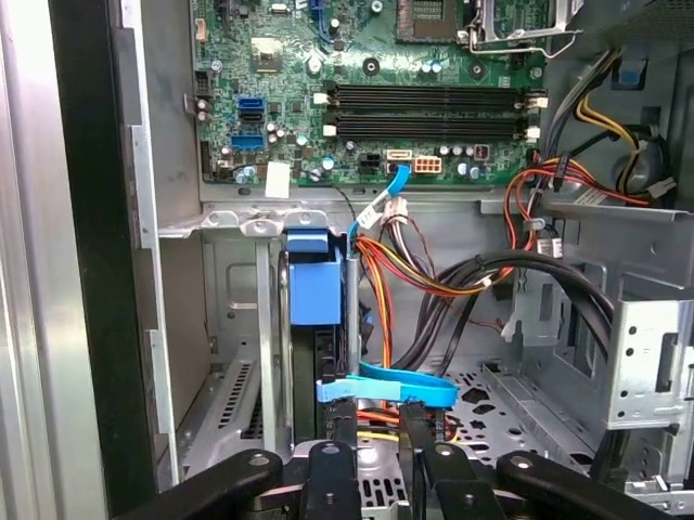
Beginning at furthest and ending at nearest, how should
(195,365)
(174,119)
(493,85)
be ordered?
1. (493,85)
2. (195,365)
3. (174,119)

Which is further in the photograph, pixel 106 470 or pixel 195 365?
pixel 195 365

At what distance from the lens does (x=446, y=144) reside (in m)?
0.309

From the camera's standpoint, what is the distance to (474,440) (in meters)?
0.259

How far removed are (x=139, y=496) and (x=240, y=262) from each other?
185 mm

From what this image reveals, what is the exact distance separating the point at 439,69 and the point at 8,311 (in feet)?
1.218

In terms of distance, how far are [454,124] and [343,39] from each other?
3.82 inches

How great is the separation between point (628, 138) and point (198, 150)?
28.6 centimetres

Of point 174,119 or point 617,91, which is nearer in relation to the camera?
point 174,119

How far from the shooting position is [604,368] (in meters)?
0.247

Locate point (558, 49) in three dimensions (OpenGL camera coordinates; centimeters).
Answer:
(14.4, 14.7, -28.9)

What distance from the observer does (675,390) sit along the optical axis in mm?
194

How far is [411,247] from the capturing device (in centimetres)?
33.1

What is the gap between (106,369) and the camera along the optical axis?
0.162 m

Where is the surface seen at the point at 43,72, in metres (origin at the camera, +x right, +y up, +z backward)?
(-0.216, 0.138, -0.302)

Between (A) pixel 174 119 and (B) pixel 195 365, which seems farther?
(B) pixel 195 365

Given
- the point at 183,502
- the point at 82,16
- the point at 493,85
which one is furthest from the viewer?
the point at 493,85

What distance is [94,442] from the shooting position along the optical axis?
35.3 centimetres

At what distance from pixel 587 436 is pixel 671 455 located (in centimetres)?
6.1

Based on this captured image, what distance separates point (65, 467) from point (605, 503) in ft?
1.344

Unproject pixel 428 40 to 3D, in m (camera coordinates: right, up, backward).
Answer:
(0.057, 0.156, -0.295)

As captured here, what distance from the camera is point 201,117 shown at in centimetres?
28.4

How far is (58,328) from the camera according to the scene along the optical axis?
0.334 m
